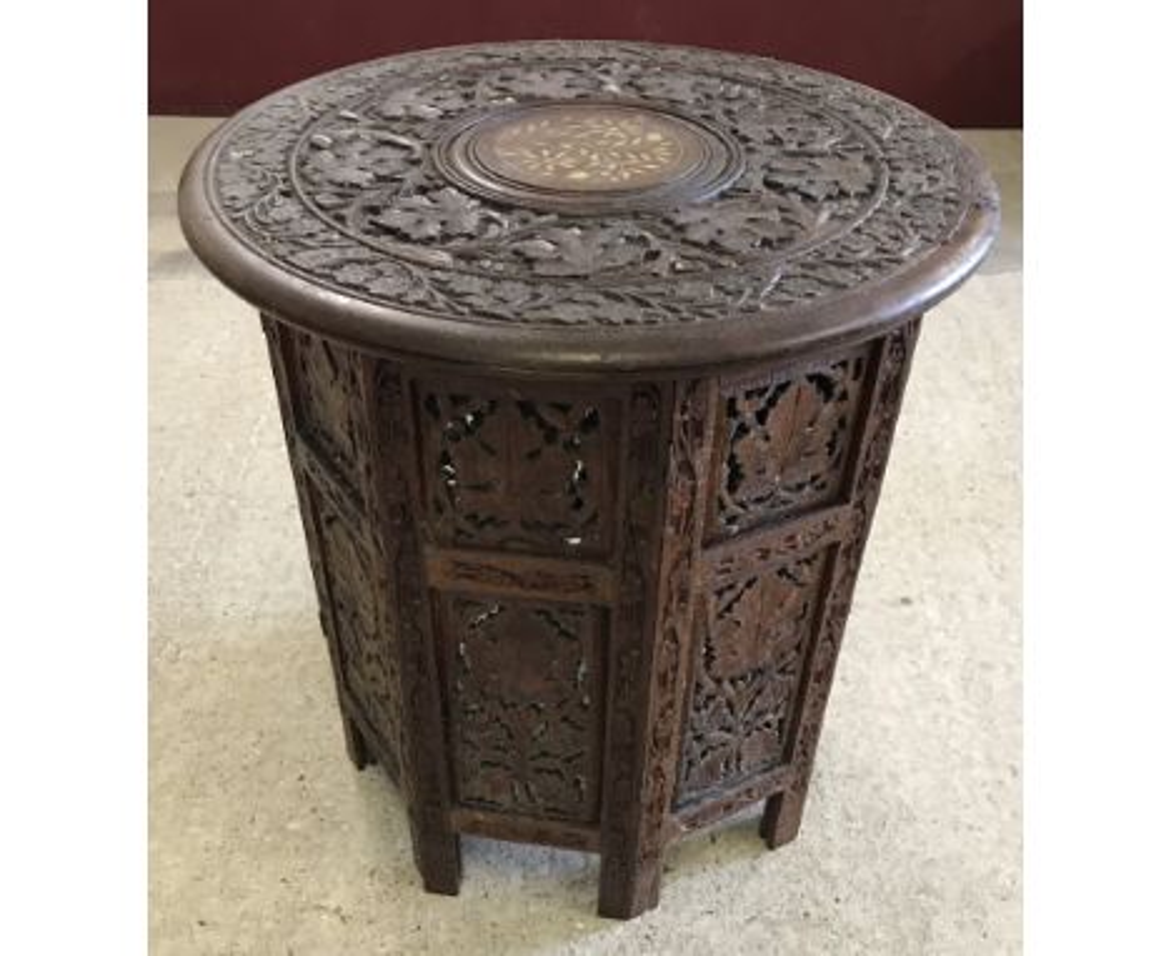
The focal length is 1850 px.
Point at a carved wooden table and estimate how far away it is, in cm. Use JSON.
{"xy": [586, 411], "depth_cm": 114.0}
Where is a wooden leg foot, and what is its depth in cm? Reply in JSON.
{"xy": [439, 859], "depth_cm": 140.1}
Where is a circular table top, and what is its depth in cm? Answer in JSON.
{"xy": [586, 206], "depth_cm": 121.0}
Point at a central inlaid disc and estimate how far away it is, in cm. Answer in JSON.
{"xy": [589, 156], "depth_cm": 127.8}
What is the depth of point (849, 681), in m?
1.63
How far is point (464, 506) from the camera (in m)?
1.19
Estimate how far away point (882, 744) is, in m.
1.56
